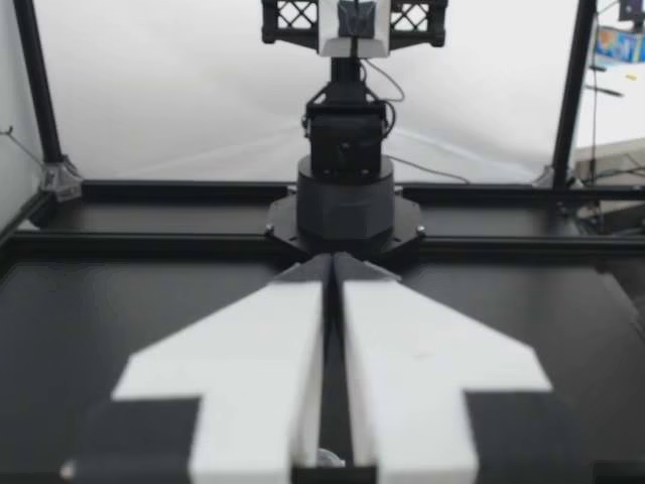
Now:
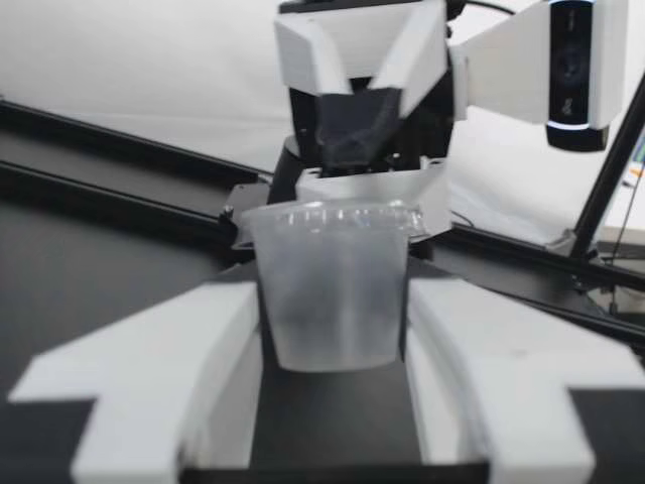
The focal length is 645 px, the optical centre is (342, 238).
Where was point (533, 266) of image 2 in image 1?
[522, 204]
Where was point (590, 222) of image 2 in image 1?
[562, 156]
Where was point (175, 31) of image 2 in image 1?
[193, 87]
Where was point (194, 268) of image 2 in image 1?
[255, 277]
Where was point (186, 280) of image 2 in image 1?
[252, 289]
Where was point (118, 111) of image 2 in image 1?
[166, 161]
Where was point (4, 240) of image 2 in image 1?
[122, 293]
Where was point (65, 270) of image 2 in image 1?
[168, 304]
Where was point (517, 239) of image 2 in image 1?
[506, 184]
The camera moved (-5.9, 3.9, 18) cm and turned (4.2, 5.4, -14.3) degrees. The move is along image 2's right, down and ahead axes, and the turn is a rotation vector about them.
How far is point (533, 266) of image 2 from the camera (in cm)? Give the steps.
In image 1: (522, 204)
Lens distortion: small
Without the rotation = (522, 204) rotated by (-4.2, -5.4, 14.3) degrees = (456, 288)
Disparity in x = 456 − 533 = -77 px
Pixels from centre = 456 − 342 = 114 px
Depth = (focal length × move right − pixels from centre × move ahead) ÷ disparity = (645 × (-5.9) − 114 × 18) ÷ (-77) = (-3805.5 − 2052) ÷ (-77) = -5857.5 ÷ (-77) = 76.1 cm
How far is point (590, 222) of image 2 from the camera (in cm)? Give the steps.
In image 1: (562, 156)
Lens distortion: small
Without the rotation = (562, 156) rotated by (-4.2, -5.4, 14.3) degrees = (503, 252)
Disparity in x = 503 − 590 = -87 px
Pixels from centre = 503 − 342 = 161 px
Depth = (focal length × move right − pixels from centre × move ahead) ÷ disparity = (645 × (-5.9) − 161 × 18) ÷ (-87) = (-3805.5 − 2898) ÷ (-87) = -6703.5 ÷ (-87) = 77.1 cm
